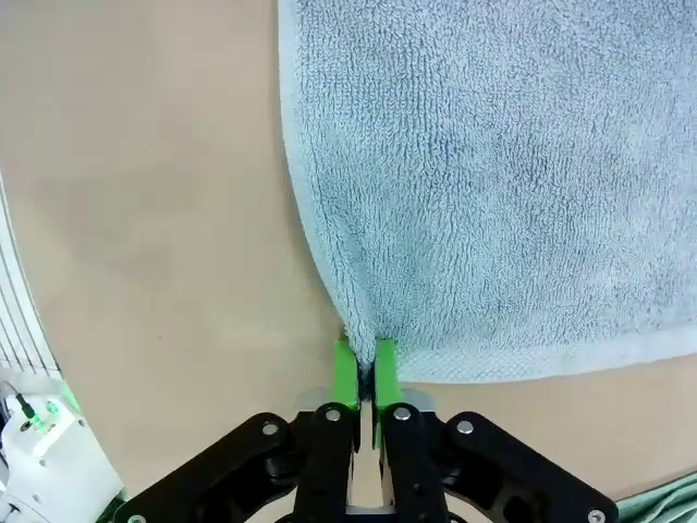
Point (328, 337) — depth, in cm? 15.6
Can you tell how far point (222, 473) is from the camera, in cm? 8.7
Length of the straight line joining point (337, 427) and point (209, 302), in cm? 7.9
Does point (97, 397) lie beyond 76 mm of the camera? Yes.
